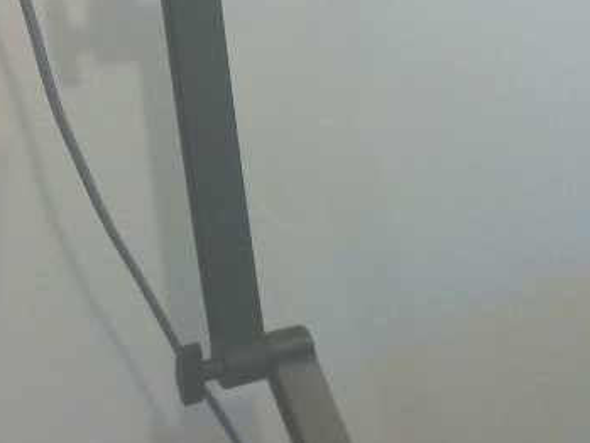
Query: What is the distance between the camera and the pale wall at (529, 164)? (in centimeters) Digits only.
Result: 82.4
Query: Estimate the camera's range to the surface at (56, 300). (in centimeters) Digits only.
Result: 69.0
Query: The surface at (577, 350) or the surface at (2, 53), farther from camera?
Result: surface at (577, 350)
Query: Of the surface at (188, 32) and the surface at (521, 65), which has the smaller depth?
Result: surface at (188, 32)
Query: Judging from the image, how far is the pale wall at (529, 164) from the surface at (555, 10)? (in centimeters) Digits only.
Result: 11.8
Query: Is the surface at (296, 49) less than 40 cm away from where the picture was taken?
Result: No
Query: Does the surface at (555, 10) fall at a range of less than 40 cm from the camera?
Result: No
Query: Estimate the distance that separates the surface at (521, 65) and the surface at (577, 350). (in centimeters) Digits only.
Result: 27.6
